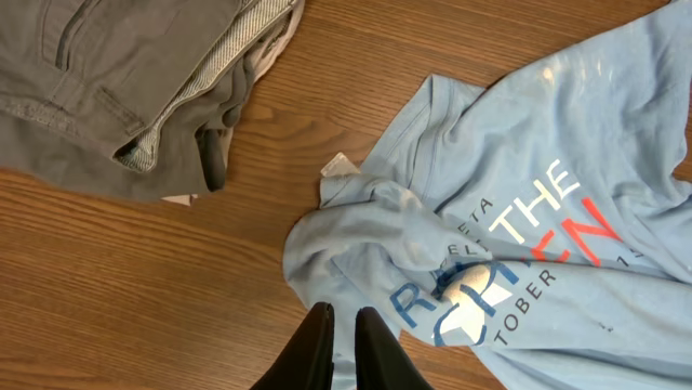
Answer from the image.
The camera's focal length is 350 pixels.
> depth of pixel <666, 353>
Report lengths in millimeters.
338 millimeters
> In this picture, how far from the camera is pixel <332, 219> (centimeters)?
31.9 centimeters
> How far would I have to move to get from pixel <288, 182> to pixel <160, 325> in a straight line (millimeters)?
180 millimeters
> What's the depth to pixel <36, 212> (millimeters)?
319 millimeters
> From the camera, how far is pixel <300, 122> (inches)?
12.6 inches
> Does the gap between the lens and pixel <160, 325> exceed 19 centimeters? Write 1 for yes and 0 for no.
1
